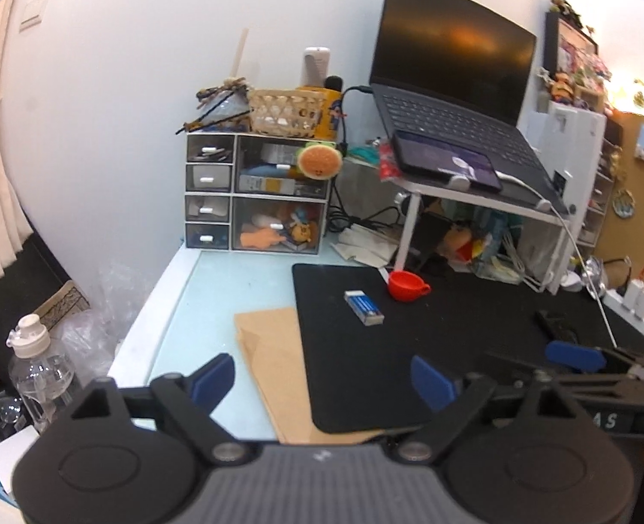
Is the spot at (163, 520) at a shallower depth than the spot at (443, 173)?
Yes.
how far the spot at (163, 520) from the spot at (155, 251)
27.6 inches.
depth from camera for the spot at (145, 162)
22.0 inches.
What is the distance between the camera and the spot at (534, 205)?
16.8 inches.
how far past the spot at (193, 116) is the spot at (155, 251), depth-wise
4.1 inches.
Determine whether the spot at (245, 184) is located at a distance greater than 30 inches from the camera.
No.
dist the spot at (193, 116) to the spot at (443, 173)?
18.4 inches.
